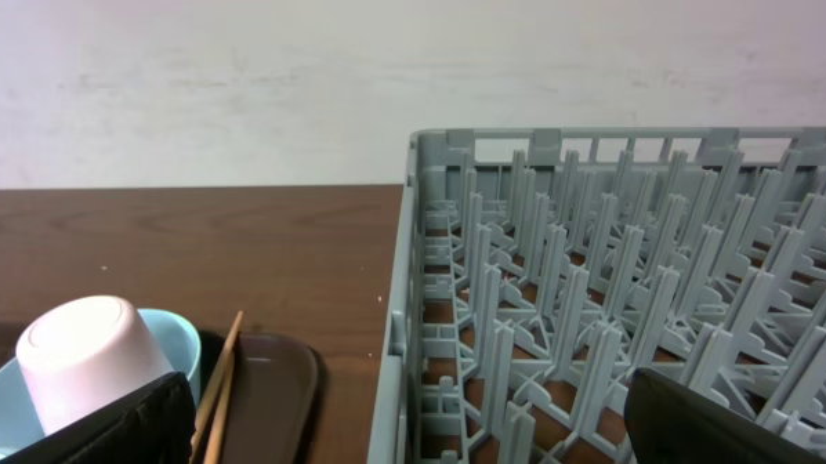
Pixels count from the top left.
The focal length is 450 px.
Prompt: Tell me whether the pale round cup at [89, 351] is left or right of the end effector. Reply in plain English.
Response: left

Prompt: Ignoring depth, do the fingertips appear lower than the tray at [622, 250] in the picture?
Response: Yes.

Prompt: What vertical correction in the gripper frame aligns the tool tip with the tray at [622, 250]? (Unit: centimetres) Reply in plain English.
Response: The up/down offset of the tray at [622, 250] from the tool axis, in the gripper's frame, is 6.3 centimeters down.

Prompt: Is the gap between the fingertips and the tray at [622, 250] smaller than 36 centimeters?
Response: Yes

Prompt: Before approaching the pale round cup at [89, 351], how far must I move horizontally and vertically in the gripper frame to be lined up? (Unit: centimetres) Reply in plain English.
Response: You'd move 16.0 centimeters to the left and 7.2 centimeters down.

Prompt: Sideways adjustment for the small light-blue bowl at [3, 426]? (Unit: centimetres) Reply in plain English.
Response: Best guess: 22.8 centimeters to the left.

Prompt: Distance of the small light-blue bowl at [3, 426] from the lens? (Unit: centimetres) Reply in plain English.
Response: That's 25.5 centimeters.

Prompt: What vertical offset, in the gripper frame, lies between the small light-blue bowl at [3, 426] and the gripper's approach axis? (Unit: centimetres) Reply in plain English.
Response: Jog 12.8 centimeters down.

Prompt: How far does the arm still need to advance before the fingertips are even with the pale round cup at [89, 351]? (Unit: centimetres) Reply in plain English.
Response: It's 11.2 centimeters.

